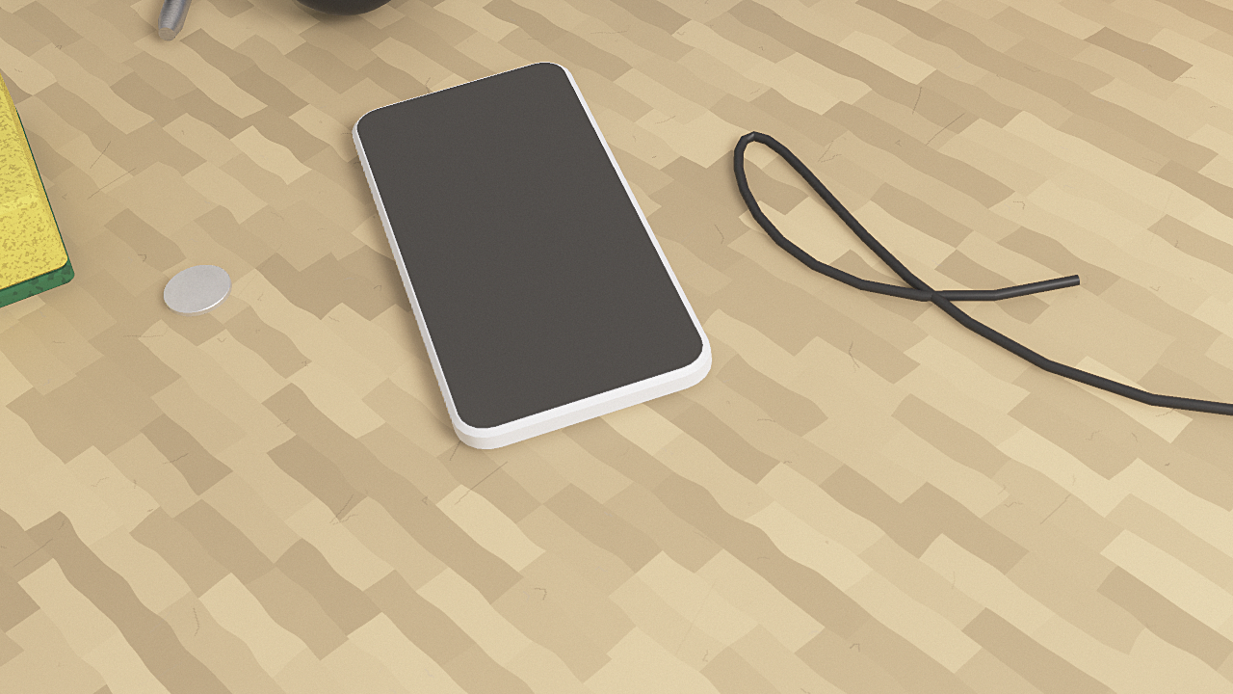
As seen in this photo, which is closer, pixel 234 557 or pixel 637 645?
pixel 637 645

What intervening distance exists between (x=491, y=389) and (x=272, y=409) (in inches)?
2.66

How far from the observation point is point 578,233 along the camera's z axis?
1.823 feet

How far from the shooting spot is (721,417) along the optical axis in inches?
20.00

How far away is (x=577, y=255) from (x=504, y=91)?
88 millimetres

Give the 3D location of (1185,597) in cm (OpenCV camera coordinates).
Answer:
(14.1, 6.2, 44.9)

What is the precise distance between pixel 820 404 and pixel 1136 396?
0.086m

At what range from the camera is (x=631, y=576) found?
47.3 cm

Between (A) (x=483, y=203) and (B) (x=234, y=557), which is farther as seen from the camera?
(A) (x=483, y=203)

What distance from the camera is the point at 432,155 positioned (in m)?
0.590

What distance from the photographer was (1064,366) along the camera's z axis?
0.502 metres

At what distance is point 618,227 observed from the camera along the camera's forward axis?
555 mm

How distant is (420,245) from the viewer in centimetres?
56.0

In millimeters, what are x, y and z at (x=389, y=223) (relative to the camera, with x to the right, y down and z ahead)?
(-71, -39, 570)

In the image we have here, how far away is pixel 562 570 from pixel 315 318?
0.423 ft

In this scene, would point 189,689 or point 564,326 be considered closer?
point 189,689

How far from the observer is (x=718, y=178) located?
57.9 centimetres
